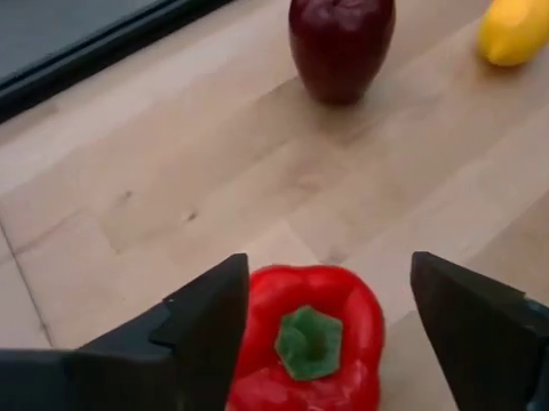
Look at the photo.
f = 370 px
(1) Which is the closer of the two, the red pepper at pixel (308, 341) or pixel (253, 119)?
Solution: The nearer one is the red pepper at pixel (308, 341).
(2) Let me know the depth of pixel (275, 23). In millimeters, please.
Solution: Approximately 328 millimeters.
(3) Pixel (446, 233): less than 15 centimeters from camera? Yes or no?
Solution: no
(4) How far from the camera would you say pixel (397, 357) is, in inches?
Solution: Depth: 8.0 inches.
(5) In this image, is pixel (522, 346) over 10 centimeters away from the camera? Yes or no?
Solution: no
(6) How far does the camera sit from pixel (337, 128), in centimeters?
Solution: About 27.4 centimeters.
